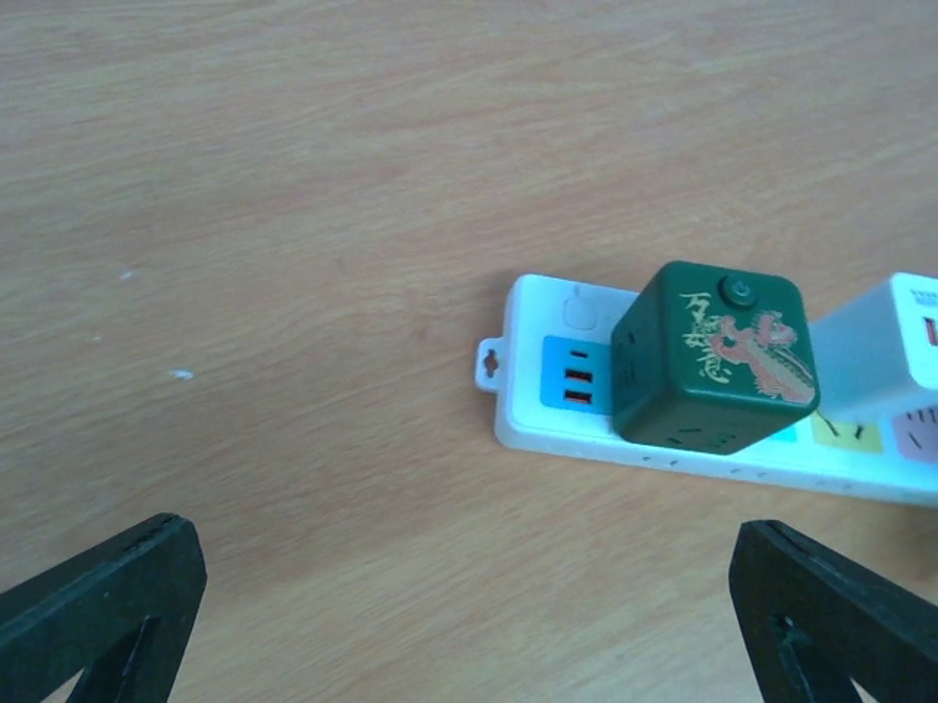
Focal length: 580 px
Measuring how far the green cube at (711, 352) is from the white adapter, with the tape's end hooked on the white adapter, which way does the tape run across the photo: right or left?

Left

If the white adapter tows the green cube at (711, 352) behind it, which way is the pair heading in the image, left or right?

Right

